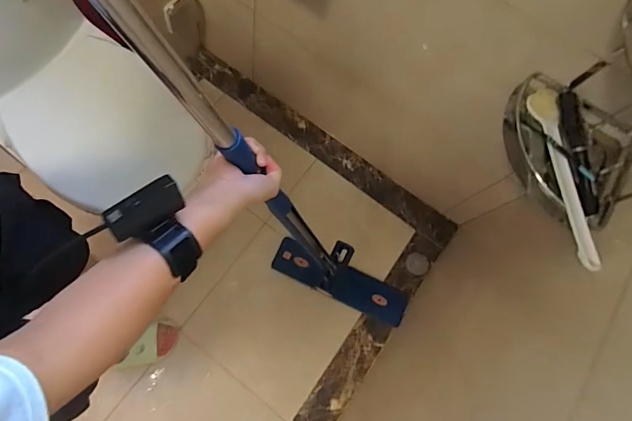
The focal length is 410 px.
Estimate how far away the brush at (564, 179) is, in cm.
70.2
